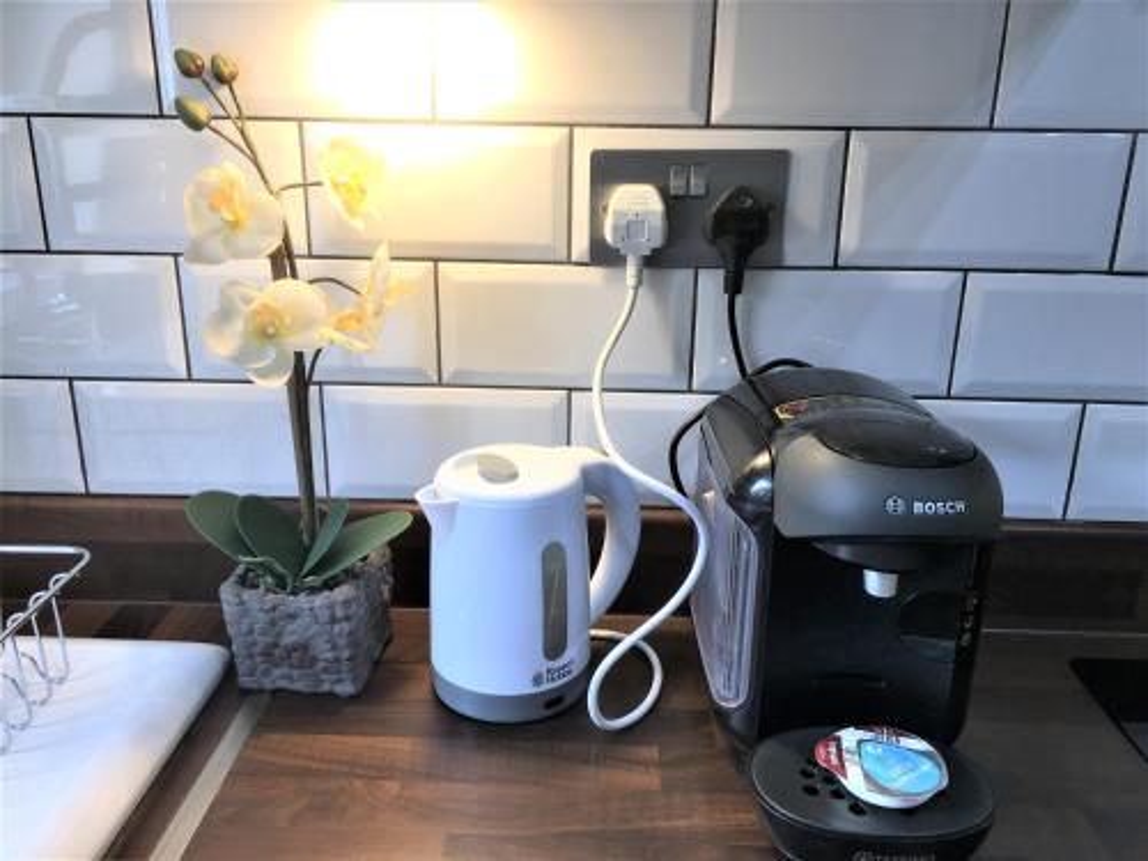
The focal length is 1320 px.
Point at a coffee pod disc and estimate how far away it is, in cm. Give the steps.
Position in the image: (885, 765)
Endpoints: (816, 747), (947, 784)
Apparent span = √((947 − 816)² + (784 − 747)²) = 136 px
Actual span ≈ 7.7 cm
Depth = focal length × actual span ÷ apparent span = 1320 × 7.7 ÷ 136 = 74.7 cm
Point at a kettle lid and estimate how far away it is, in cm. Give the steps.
Position in the image: (508, 474)
Endpoints: (435, 478), (579, 469)
Apparent span = √((579 − 435)² + (478 − 469)²) = 144 px
Actual span ≈ 9.3 cm
Depth = focal length × actual span ÷ apparent span = 1320 × 9.3 ÷ 144 = 85.3 cm
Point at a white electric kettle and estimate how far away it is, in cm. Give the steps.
Position in the image: (522, 575)
Endpoints: (494, 719), (545, 448)
Apparent span = √((545 − 494)² + (719 − 448)²) = 276 px
Actual span ≈ 17.6 cm
Depth = focal length × actual span ÷ apparent span = 1320 × 17.6 ÷ 276 = 84.2 cm
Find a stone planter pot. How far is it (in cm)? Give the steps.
Position in the image: (311, 630)
Endpoints: (233, 648), (389, 614)
Apparent span = √((389 − 233)² + (648 − 614)²) = 160 px
Actual span ≈ 10.6 cm
Depth = focal length × actual span ÷ apparent span = 1320 × 10.6 ÷ 160 = 87.5 cm
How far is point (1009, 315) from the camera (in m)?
0.943
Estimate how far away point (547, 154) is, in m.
0.923
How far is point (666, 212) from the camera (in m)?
0.927
